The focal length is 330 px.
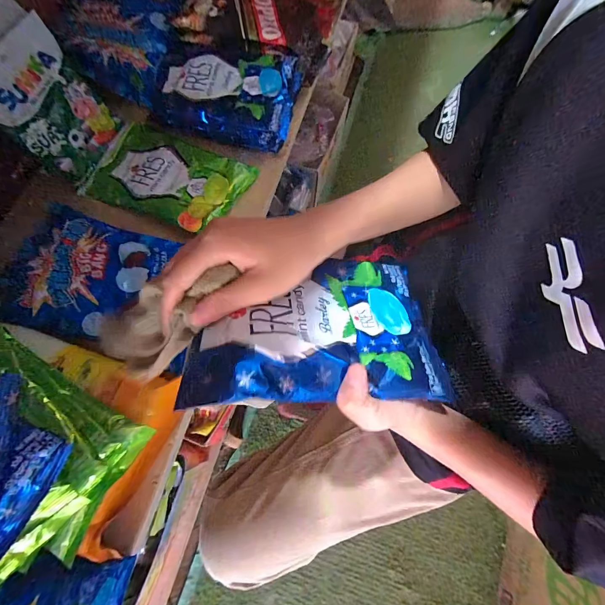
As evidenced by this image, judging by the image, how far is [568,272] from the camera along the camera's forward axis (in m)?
0.185

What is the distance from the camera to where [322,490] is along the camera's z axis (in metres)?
0.394

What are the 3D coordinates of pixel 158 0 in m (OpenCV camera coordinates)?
(-0.218, -0.459, 0.501)

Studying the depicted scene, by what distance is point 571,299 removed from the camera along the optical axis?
0.182 m

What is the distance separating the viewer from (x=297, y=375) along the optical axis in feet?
0.741

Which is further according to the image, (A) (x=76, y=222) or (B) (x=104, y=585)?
(A) (x=76, y=222)

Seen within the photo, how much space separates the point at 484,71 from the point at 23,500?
489 millimetres

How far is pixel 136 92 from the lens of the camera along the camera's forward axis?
0.504 m

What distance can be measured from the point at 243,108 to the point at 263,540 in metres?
0.567

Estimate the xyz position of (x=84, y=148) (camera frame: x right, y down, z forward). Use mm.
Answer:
(-298, -211, 451)

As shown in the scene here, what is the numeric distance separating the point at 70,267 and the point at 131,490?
0.263 meters

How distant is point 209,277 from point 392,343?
151 millimetres

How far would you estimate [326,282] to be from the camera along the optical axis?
284 millimetres

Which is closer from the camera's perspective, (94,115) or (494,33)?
(94,115)

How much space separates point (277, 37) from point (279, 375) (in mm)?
526

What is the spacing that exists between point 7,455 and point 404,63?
158.5 cm

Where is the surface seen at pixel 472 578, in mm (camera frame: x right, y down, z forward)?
(421, 685, 820)

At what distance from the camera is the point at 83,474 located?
0.285 metres

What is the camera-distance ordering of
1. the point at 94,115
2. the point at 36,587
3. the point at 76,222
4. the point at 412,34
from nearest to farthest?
1. the point at 36,587
2. the point at 76,222
3. the point at 94,115
4. the point at 412,34

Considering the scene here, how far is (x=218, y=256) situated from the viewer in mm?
228

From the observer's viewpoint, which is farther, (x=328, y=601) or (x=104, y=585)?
(x=328, y=601)

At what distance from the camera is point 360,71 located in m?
1.202

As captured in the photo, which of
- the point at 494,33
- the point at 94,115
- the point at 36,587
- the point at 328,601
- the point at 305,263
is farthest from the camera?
the point at 494,33
